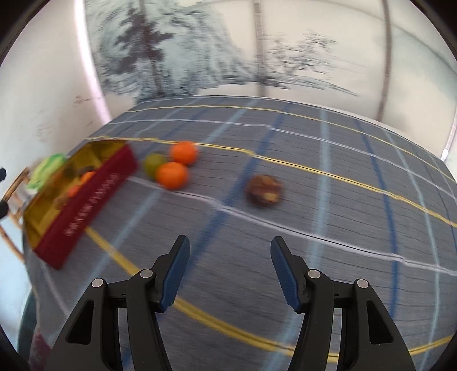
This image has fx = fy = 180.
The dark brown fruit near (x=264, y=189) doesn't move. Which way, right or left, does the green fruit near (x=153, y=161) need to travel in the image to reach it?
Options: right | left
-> right
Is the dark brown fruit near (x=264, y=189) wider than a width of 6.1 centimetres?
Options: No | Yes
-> No
